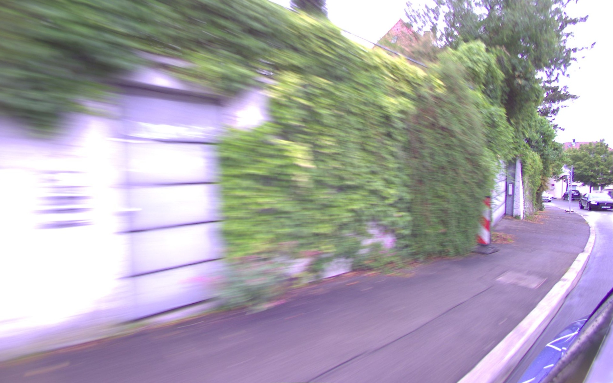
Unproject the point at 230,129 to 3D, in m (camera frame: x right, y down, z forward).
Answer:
(-0.82, -0.64, 3.62)

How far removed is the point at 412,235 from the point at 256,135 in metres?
3.72

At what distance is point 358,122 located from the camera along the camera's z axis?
4705mm

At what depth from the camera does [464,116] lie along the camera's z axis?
598 cm

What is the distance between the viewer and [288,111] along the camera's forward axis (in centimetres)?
393

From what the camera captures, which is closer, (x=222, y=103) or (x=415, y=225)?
(x=222, y=103)

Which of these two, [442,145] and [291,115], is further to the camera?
[442,145]

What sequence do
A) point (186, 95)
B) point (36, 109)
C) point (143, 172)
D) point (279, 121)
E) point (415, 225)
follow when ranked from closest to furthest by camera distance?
point (36, 109) < point (143, 172) < point (186, 95) < point (279, 121) < point (415, 225)

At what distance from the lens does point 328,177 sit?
444 cm

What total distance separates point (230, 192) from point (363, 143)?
2.37 metres

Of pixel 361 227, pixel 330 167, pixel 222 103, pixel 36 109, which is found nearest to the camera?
pixel 36 109

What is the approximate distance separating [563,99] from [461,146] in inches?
985

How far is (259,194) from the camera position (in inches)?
149

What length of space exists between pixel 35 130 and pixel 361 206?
3.92 metres

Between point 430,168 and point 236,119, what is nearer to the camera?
point 236,119

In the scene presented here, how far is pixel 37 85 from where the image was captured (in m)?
2.46

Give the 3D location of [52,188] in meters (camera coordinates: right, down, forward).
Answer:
(-2.01, 0.01, 2.55)

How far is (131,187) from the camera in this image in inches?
119

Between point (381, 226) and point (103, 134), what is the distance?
426 centimetres

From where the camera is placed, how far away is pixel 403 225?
5677 millimetres

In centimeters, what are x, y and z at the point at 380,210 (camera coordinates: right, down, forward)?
(129, 36, 527)

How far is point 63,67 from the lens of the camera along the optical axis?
104 inches

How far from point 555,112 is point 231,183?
26.4m
